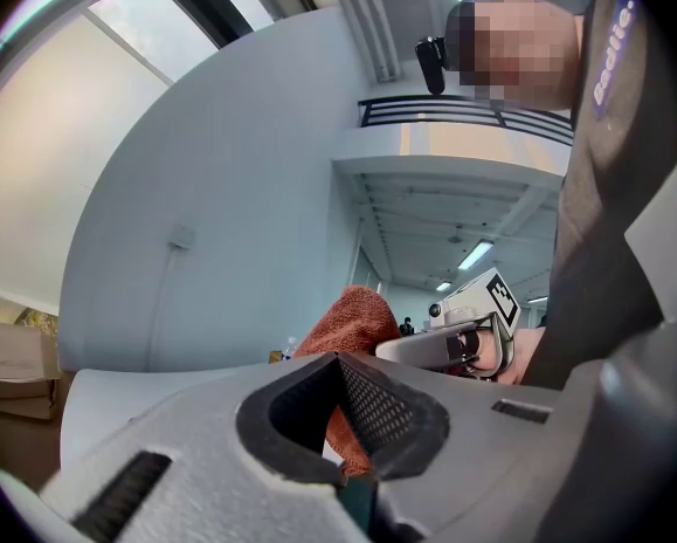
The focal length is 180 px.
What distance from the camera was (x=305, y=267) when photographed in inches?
53.12

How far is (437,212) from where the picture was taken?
6.963 ft

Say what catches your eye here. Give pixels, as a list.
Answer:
- cloth (352, 325)

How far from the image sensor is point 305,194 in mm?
1205

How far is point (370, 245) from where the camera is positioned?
333.3 centimetres

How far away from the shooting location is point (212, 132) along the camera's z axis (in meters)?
0.523

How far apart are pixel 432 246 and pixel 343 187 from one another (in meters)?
2.142

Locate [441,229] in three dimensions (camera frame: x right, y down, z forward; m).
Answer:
(1.592, -0.636, 2.469)

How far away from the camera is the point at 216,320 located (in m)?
0.704

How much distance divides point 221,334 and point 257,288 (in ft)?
1.006

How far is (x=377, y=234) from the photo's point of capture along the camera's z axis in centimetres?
308.6

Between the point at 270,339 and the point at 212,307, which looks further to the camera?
the point at 270,339

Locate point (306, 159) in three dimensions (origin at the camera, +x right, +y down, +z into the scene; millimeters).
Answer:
(-227, -810, 1135)

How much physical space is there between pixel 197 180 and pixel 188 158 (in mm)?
94

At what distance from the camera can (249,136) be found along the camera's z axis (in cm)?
69.0

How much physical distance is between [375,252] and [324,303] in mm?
2204

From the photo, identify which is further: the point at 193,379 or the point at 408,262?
the point at 408,262
